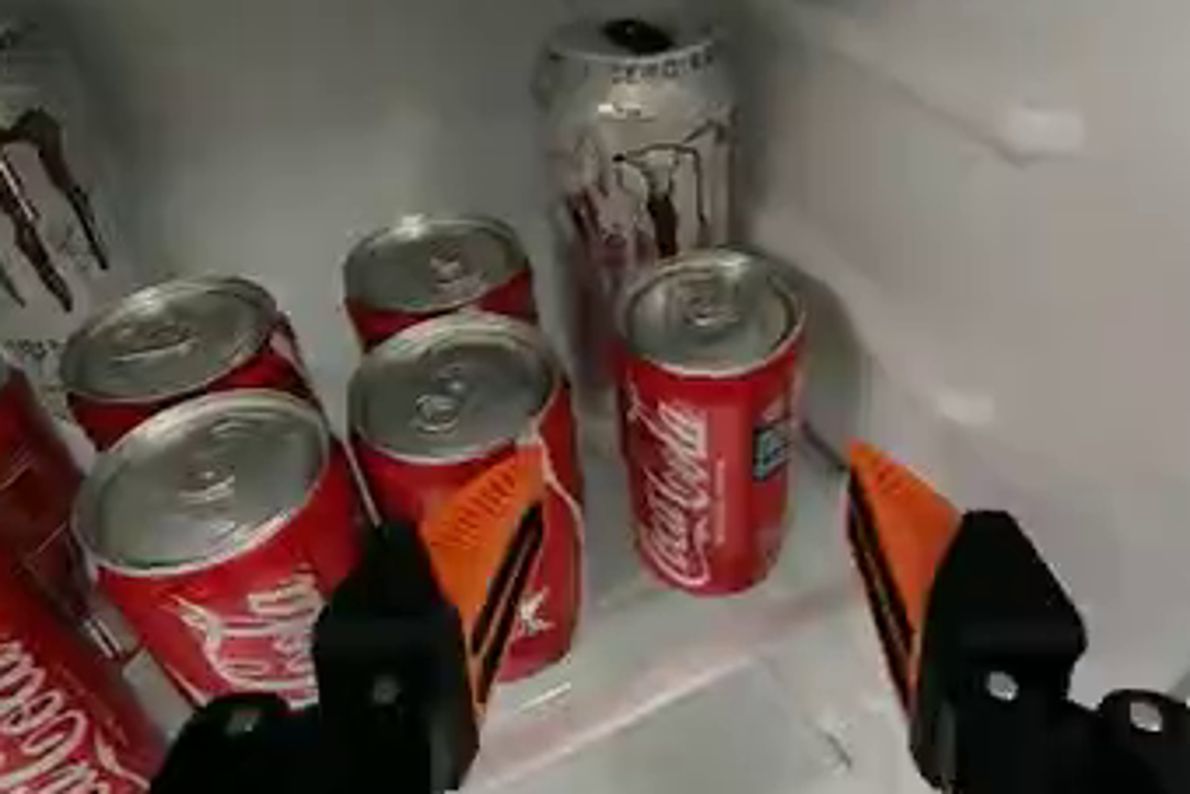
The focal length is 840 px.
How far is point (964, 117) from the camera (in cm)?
20.6
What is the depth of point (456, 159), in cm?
41.2
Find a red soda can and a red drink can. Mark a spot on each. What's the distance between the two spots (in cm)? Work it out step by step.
Red soda can: pixel (712, 316), depth ≈ 23.1 cm
Red drink can: pixel (418, 271), depth ≈ 24.8 cm
Difference in the image plane ≈ 8.8 cm
Depth difference = 24.8 − 23.1 = 1.7 cm
Straight-line distance = √(difference in the image plane² + depth difference²) = √(8.8² + 1.7²) = 9.0 cm
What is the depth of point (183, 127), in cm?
34.6
